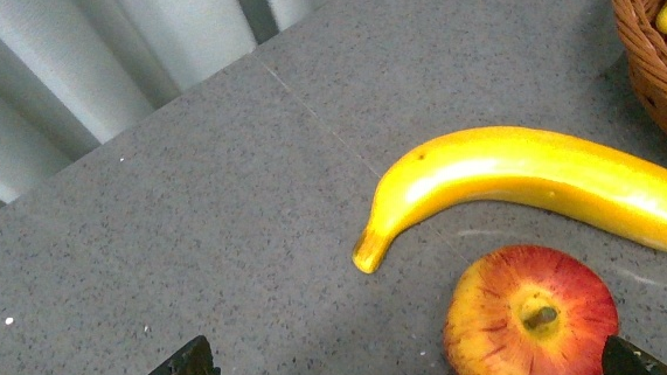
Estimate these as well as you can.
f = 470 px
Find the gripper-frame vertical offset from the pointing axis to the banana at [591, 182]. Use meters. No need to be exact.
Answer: Shift 0.02 meters down.
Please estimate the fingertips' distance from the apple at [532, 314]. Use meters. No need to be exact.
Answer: Looks like 0.11 meters.
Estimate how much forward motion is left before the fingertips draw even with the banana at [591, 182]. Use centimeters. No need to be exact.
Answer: Still 14 centimeters.
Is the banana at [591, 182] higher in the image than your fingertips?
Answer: Yep.
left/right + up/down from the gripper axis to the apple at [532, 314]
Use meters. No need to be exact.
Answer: Move the gripper 0.06 meters right and 0.05 meters down.
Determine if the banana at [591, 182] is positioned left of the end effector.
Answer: nope
